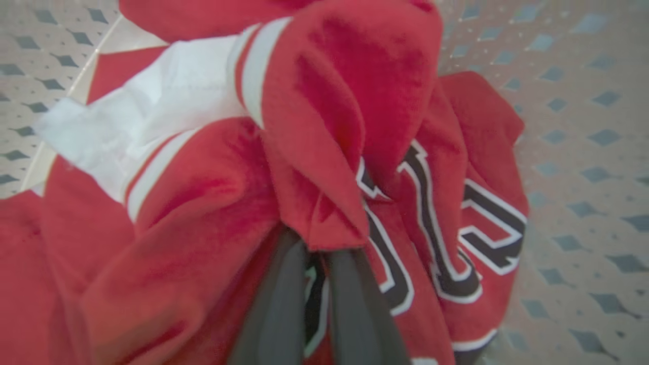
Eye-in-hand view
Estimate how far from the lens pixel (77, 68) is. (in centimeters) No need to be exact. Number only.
12

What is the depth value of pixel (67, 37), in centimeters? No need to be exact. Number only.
11

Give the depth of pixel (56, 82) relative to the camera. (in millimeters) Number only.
114

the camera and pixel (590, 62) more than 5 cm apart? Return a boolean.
true

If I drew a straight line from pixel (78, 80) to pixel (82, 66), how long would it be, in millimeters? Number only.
8

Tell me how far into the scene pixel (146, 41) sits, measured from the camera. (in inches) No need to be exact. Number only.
5

